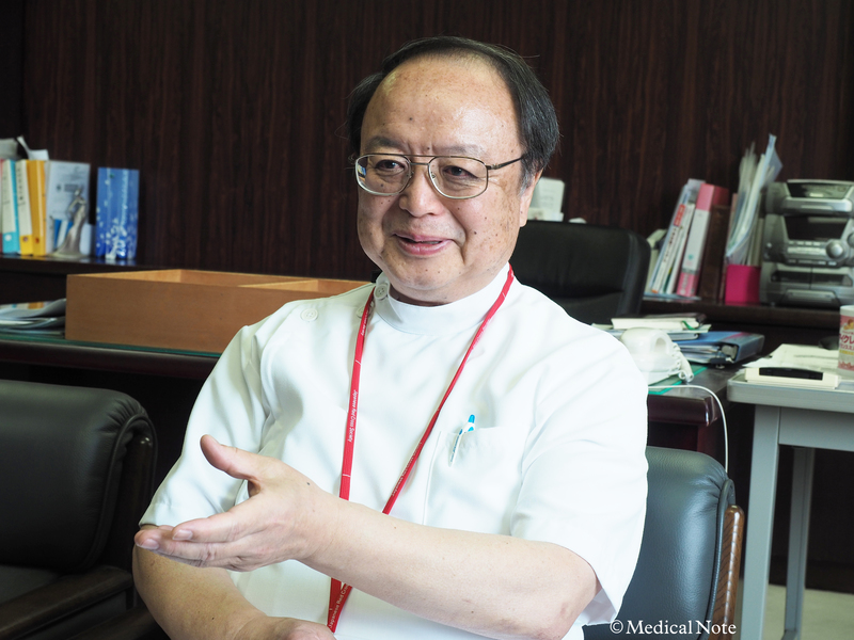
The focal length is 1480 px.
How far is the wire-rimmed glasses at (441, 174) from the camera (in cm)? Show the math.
Opposite edges: (358, 157), (515, 162)
True size ≈ 14.5 cm
Apparent size = sqrt((515 - 358)^2 + (162 - 157)^2) = 157 px
Depth = focal length * true size / apparent size = 1480 * 14.5 / 157 = 136.7 cm
